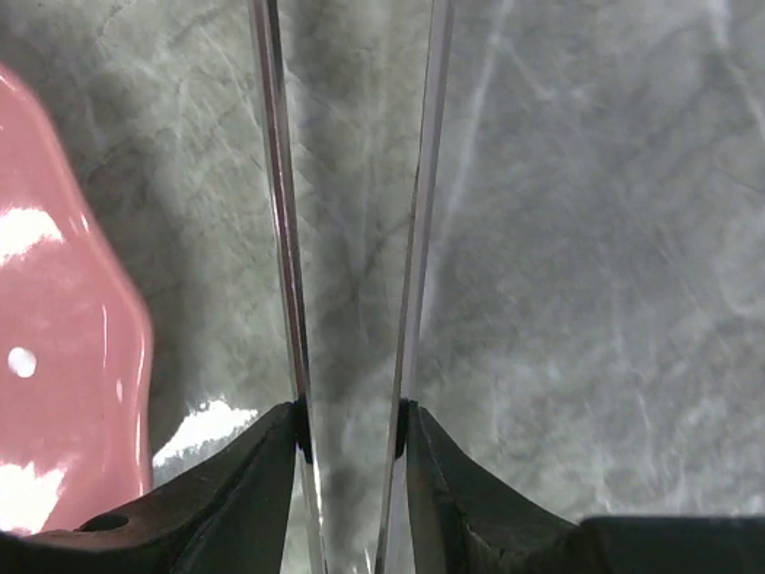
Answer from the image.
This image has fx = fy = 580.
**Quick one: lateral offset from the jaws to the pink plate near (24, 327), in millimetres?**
81 mm left

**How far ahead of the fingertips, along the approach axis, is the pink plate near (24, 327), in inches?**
approx. 0.5 in

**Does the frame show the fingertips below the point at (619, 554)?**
no

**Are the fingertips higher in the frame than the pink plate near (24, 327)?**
no

